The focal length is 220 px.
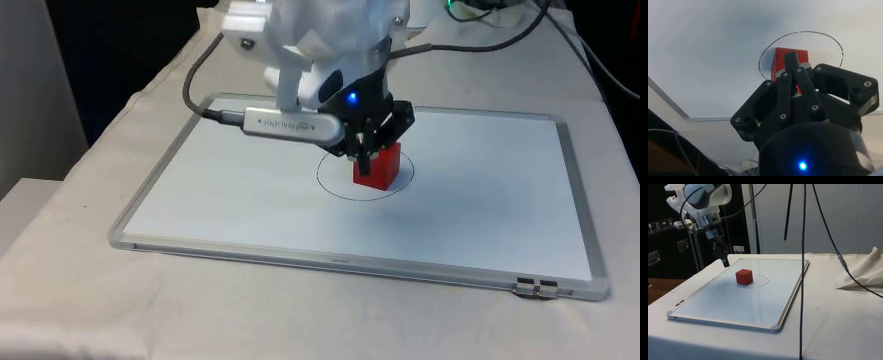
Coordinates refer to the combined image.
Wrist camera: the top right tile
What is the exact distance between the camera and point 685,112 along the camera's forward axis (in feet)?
1.785

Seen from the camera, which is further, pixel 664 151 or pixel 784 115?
pixel 664 151

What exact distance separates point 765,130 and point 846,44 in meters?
0.240

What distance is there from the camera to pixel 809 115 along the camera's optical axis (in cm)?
13.4

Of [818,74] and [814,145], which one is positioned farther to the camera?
[818,74]

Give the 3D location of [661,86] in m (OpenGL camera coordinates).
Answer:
(-0.208, 0.010, -0.448)

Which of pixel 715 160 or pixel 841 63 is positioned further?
pixel 715 160

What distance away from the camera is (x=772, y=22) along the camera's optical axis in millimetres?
297

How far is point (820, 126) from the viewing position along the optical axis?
0.376 ft

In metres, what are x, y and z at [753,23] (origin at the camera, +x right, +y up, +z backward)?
(-0.017, 0.092, -0.299)

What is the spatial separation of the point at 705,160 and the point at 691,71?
36.21 inches

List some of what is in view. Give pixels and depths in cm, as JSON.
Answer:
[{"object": "cube", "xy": [778, 62], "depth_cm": 31.9}]

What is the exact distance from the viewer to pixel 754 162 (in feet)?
2.926

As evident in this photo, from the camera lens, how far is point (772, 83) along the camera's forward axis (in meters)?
0.183

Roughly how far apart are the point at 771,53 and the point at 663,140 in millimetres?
779

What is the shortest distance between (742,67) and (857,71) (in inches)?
7.70

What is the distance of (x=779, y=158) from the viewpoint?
11.0cm

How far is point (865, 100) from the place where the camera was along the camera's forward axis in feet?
0.487
